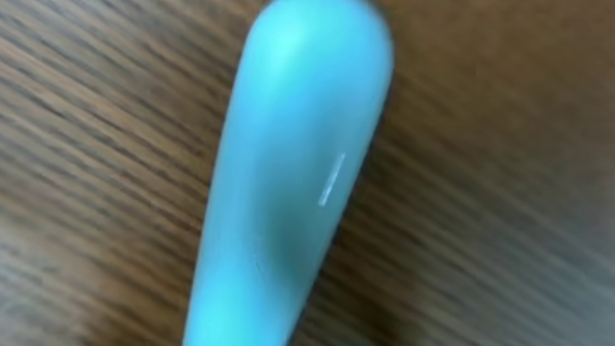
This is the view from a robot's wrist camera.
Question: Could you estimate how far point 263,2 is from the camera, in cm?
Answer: 9.3 cm

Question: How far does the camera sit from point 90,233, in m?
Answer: 0.098 m

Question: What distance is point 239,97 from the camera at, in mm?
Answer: 90 mm

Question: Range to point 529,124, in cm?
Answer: 10.4 cm

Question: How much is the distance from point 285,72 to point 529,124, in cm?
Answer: 4.7 cm

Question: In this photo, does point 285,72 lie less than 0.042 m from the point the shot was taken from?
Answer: no

